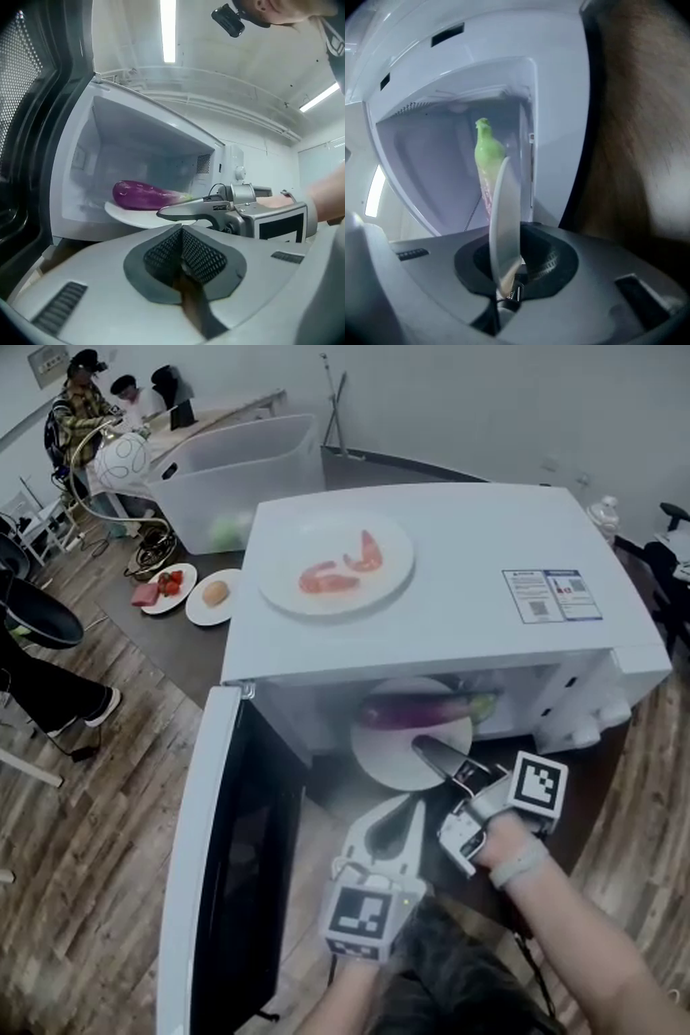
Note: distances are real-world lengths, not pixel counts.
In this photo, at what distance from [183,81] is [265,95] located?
2.219 m

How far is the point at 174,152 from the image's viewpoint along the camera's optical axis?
36.0 cm

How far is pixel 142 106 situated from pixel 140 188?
5.24 inches

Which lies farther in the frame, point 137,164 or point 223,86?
point 223,86

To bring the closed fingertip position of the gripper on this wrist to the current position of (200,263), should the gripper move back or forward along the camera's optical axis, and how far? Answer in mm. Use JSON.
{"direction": "back", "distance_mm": 43}

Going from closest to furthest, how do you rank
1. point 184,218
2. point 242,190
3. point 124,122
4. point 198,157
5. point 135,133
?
point 242,190 → point 184,218 → point 124,122 → point 135,133 → point 198,157

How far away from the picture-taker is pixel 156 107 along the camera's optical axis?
162 mm

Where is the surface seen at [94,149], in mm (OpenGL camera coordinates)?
(-244, 69, -279)

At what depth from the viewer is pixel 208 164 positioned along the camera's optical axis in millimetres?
258

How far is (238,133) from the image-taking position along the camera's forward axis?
87.94 inches

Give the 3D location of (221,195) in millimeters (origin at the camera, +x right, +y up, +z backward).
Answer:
(75, -36, -143)

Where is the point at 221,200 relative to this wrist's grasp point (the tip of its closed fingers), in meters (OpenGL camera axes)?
(0.045, 0.015, -0.014)

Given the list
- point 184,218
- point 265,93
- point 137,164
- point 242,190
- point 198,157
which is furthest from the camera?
point 265,93

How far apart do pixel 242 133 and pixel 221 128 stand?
59.9cm

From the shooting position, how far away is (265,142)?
7.112 ft

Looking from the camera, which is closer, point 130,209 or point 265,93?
point 130,209

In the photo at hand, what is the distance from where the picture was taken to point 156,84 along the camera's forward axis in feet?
6.974

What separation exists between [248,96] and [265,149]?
152.5cm

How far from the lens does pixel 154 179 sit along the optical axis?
0.431 meters

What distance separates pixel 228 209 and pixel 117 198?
16.1 centimetres

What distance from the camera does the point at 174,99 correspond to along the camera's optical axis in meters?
2.022

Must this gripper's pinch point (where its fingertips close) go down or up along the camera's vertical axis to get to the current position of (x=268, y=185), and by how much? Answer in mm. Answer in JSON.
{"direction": "down", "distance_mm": 301}

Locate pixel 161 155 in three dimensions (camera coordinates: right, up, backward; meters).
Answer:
(-0.047, 0.072, -0.422)

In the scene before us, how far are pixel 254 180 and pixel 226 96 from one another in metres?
2.273

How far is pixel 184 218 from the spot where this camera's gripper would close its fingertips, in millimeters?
32

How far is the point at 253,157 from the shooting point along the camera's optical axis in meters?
2.121

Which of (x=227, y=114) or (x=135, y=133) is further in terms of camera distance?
(x=227, y=114)
